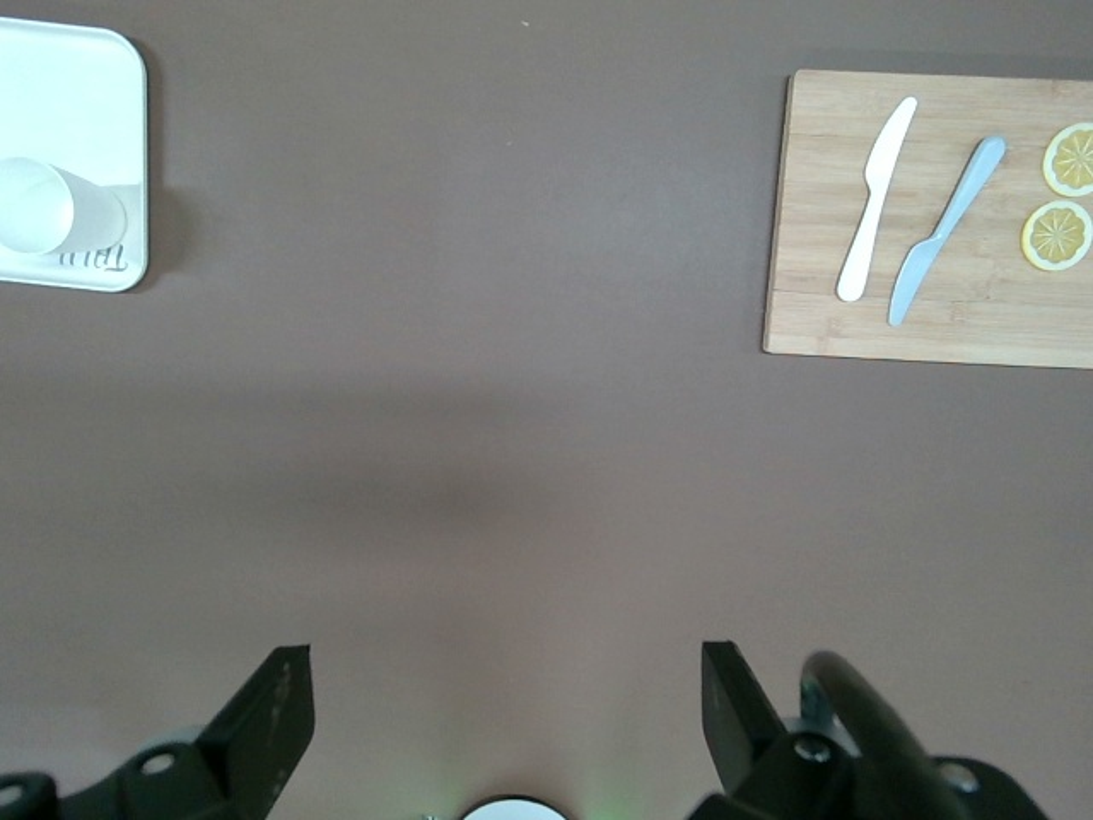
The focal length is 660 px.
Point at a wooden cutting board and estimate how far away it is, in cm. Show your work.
Location: (984, 308)
Edges: (927, 360), (939, 78)
Size in pixels = sqrt((939 - 927)^2 + (360 - 78)^2) = 282 px
Physical size ≈ 23.8 cm
Depth = focal length * physical size / size in pixels = 660 * 23.8 / 282 = 55.7 cm
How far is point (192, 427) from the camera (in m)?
0.625
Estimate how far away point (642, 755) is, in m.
0.673
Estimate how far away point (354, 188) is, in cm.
58.7
